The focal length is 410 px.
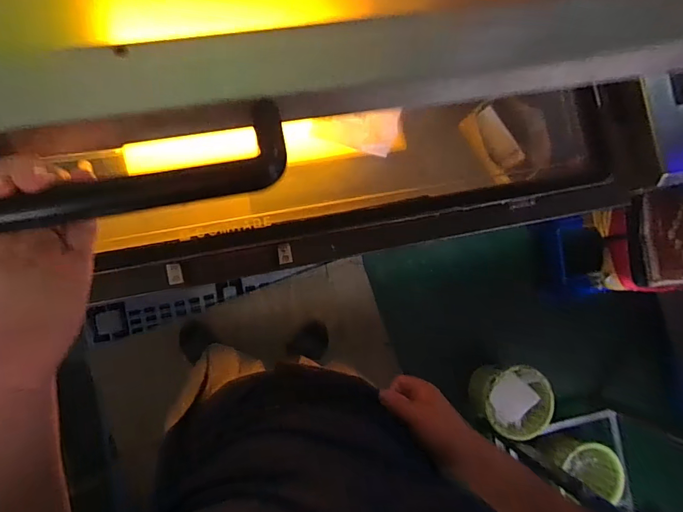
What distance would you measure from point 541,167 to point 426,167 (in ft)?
0.809

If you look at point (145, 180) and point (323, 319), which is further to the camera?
point (323, 319)

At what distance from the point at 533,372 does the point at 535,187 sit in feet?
2.939

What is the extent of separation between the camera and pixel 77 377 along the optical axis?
1.257 metres

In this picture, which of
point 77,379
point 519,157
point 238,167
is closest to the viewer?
point 238,167

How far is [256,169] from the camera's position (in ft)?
0.834

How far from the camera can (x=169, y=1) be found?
2.982 feet

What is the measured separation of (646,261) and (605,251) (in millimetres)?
141

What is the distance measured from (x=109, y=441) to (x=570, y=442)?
1574 mm

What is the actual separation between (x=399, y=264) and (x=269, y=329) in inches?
25.01

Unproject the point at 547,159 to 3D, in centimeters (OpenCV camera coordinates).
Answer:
(43.9, -20.7, 88.1)

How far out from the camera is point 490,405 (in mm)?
1421

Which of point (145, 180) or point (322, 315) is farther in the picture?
point (322, 315)

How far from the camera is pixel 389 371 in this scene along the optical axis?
1404 millimetres

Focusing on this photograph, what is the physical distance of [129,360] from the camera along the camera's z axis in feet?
4.382

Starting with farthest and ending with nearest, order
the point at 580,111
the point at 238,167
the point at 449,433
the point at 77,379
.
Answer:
the point at 77,379, the point at 580,111, the point at 449,433, the point at 238,167

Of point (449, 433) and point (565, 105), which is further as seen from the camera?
point (565, 105)

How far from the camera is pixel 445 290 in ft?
5.414

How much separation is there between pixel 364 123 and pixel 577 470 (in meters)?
1.498

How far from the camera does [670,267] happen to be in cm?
126.8

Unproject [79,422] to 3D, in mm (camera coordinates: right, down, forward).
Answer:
(-784, 500, 1238)

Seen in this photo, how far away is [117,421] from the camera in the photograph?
1284 millimetres

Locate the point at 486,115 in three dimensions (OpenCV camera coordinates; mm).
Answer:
(313, -303, 891)
